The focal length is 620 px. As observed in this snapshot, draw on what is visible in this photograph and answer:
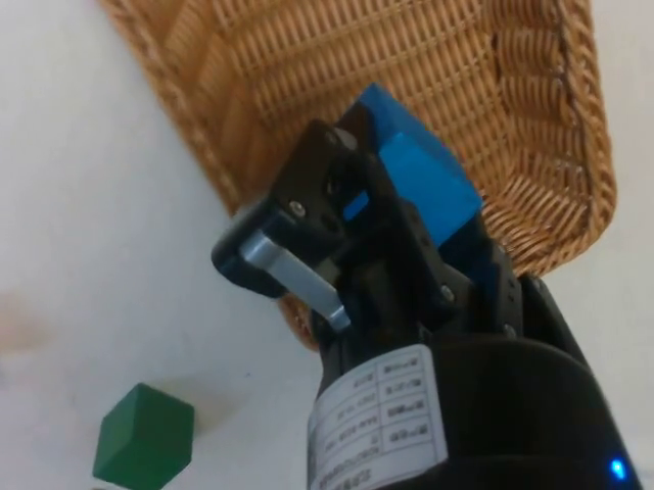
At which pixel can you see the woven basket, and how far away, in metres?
(308, 60), 0.319 metres

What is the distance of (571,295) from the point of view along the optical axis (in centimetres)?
46.5

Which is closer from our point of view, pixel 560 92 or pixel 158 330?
pixel 560 92

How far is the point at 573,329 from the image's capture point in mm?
487

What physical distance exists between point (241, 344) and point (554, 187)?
23.6 cm

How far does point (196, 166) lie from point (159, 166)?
0.020 meters

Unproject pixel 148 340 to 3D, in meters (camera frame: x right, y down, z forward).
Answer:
(-0.125, 0.059, 0.433)

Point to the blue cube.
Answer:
[425,185]

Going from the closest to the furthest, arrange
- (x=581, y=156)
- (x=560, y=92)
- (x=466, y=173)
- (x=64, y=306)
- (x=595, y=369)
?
(x=560, y=92) < (x=581, y=156) < (x=466, y=173) < (x=64, y=306) < (x=595, y=369)

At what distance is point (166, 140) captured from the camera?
1.141ft

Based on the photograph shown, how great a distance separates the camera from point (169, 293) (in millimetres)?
411

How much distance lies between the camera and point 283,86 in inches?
12.78

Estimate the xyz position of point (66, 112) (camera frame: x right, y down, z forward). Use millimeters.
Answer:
(-139, -76, 332)

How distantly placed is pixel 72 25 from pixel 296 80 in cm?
11.2

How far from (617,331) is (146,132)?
0.384 meters

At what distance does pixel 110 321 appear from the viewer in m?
0.418

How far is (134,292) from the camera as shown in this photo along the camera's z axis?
1.335ft

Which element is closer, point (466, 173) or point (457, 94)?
point (457, 94)

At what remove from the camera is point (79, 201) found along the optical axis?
1.191ft
